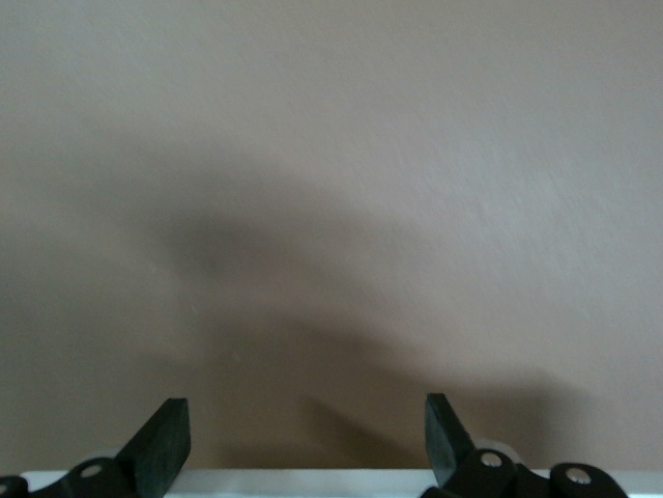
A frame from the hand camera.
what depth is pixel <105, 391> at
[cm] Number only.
22.0
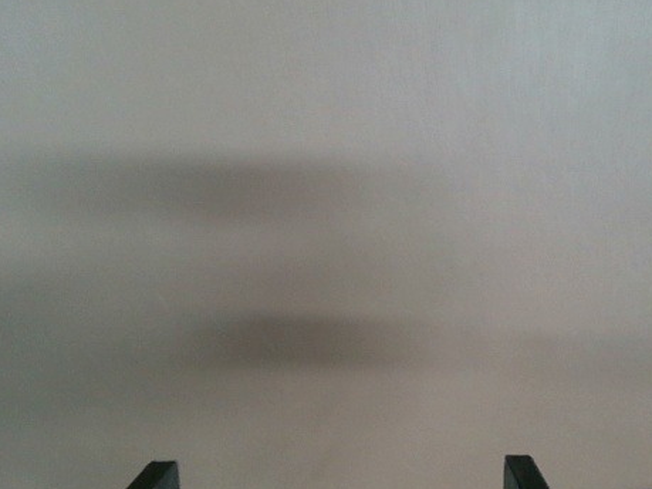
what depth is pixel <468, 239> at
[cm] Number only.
29.3
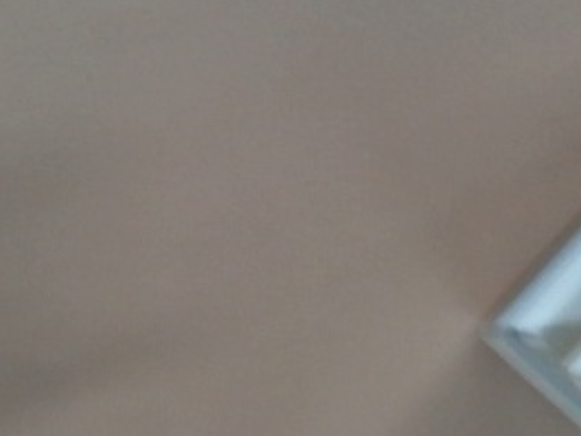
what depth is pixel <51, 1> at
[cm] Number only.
45.6
